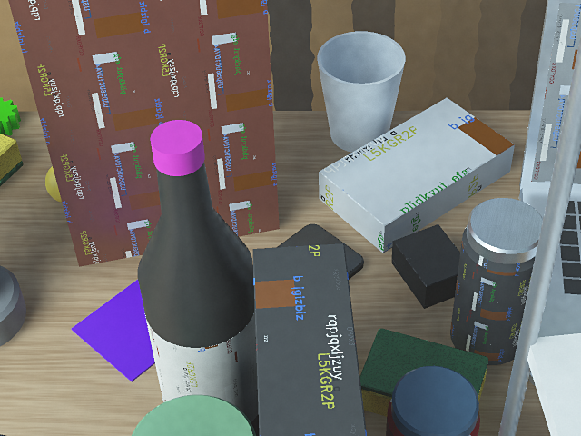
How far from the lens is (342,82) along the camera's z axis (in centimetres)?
96.3

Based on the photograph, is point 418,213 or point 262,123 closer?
point 262,123

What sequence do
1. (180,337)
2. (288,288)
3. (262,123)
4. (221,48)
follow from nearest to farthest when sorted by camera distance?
1. (288,288)
2. (180,337)
3. (221,48)
4. (262,123)

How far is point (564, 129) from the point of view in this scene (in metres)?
0.479

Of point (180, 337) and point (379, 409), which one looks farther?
point (379, 409)

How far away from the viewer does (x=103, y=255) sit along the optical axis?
36.98 inches

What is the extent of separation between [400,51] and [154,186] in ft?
0.897

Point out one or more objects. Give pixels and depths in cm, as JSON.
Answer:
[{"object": "jar", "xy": [495, 278], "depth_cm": 77.3}, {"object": "block", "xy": [428, 264], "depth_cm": 89.3}]

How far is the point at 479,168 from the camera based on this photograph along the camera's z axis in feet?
3.175

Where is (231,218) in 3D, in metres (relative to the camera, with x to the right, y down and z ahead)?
(-0.053, 0.000, 0.943)

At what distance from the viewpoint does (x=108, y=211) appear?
2.960ft

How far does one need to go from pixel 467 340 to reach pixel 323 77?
0.955ft

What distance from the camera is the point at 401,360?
0.819 metres

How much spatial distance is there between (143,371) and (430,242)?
0.267m

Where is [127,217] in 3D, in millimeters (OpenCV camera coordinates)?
(-141, 0, 913)

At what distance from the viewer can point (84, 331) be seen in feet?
2.920

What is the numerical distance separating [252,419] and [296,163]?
324mm

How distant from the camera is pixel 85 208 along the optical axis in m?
0.894
